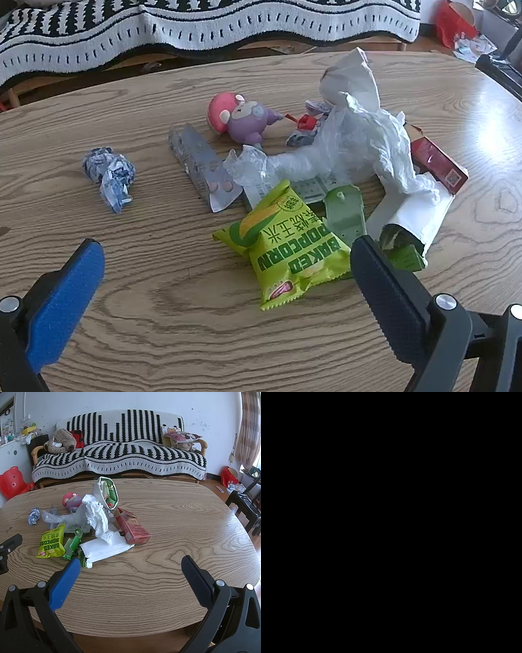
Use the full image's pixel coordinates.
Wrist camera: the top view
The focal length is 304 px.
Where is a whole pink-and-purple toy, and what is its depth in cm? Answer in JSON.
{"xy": [243, 121], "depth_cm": 31.6}
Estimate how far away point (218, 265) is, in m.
0.23
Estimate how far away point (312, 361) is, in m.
0.17
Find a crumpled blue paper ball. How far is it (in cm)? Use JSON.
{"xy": [111, 175], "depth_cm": 26.6}
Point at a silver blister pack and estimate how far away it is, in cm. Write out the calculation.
Pixel: (206, 167)
Endpoints: (188, 176), (217, 154)
Size in the image = √((217 - 188)² + (176 - 154)²) = 36 px
Actual size ≈ 3.6 cm
Distance = focal length × actual size / size in the image = 304 × 3.6 / 36 = 30.4 cm
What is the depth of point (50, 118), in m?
0.41
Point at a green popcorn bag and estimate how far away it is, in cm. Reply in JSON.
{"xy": [285, 247], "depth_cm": 19.5}
